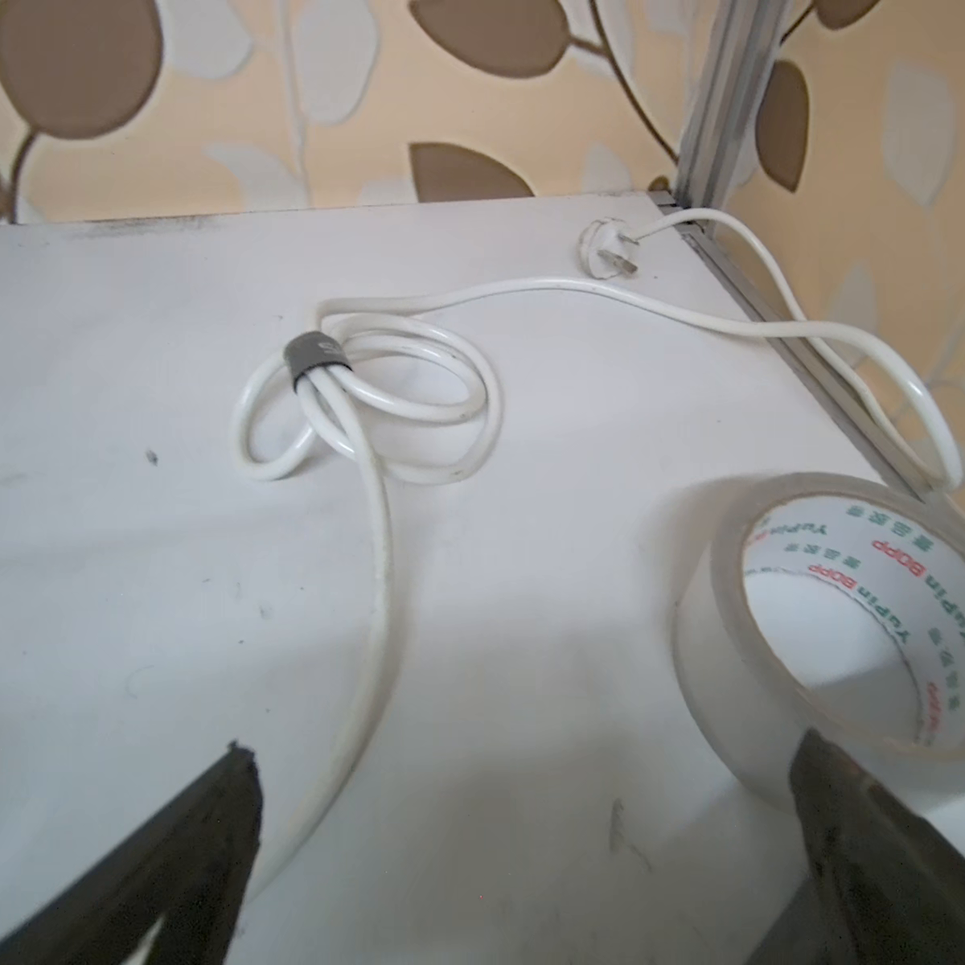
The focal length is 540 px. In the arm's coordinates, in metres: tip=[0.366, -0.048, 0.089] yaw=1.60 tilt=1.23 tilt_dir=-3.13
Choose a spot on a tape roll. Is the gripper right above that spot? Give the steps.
Tape roll: at (865, 634)
Where the gripper would land: (511, 871)
Offset right in the image: about 0.130 m
Offset up in the image: about 0.071 m
Image right, in the arm's axes = (cos(yaw), sin(yaw)) = (cos(1.60), sin(1.60)) = (-0.029, 1.000)
Image up, in the arm's axes = (-sin(yaw), cos(yaw)) = (-1.000, -0.029)
Move = offset right * image right + offset up * image up = 0.130 * (-0.029, 1.000) + 0.071 * (-1.000, -0.029) = (-0.075, 0.128) m
Goal = tip + move = (0.366, -0.048) + (-0.075, 0.128) = (0.291, 0.080) m
Distance to move = sqrt((-0.075)^2 + 0.128^2) = 0.148 m
Lined up (within 0.02 m)? 0.148 >= 0.02, so no
